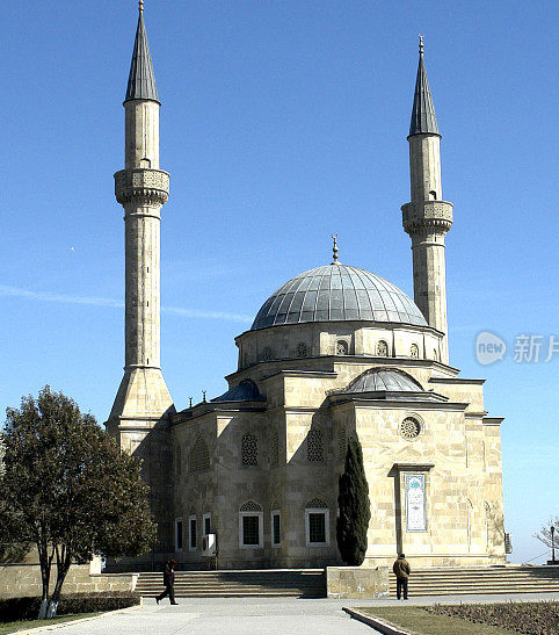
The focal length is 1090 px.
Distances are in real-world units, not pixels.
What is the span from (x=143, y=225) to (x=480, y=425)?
1511 cm

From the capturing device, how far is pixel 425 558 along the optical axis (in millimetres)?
36119

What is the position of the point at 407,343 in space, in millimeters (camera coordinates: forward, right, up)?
(43192, 5079, -1012)

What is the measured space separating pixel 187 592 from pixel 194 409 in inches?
436

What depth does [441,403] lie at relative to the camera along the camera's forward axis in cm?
3775

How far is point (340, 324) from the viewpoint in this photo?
4276 centimetres

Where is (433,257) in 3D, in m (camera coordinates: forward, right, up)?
(46.58, 6.56, 2.57)

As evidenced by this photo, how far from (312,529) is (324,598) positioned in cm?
864

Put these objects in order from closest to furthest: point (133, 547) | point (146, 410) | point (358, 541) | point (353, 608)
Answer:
point (353, 608), point (133, 547), point (358, 541), point (146, 410)

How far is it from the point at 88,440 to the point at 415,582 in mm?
10761

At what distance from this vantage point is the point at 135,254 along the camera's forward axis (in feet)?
140

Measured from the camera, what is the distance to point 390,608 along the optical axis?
23.1 m

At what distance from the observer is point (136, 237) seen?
140 ft

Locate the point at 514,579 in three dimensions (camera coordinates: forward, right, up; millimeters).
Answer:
(32244, 7000, -7811)

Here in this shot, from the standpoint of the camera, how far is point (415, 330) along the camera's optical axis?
43.6m

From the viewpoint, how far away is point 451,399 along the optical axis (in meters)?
42.8

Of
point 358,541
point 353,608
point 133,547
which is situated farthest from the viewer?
point 358,541

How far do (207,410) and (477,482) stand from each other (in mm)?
10134

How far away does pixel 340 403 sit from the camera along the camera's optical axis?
38.6 m

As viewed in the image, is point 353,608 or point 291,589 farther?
point 291,589

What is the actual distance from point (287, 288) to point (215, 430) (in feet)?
27.9

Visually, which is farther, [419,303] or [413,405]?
[419,303]
